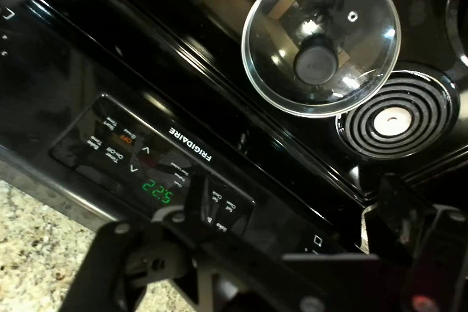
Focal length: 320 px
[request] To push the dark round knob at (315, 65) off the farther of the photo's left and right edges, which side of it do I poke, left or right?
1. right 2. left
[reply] 1
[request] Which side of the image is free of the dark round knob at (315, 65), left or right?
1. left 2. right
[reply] 1
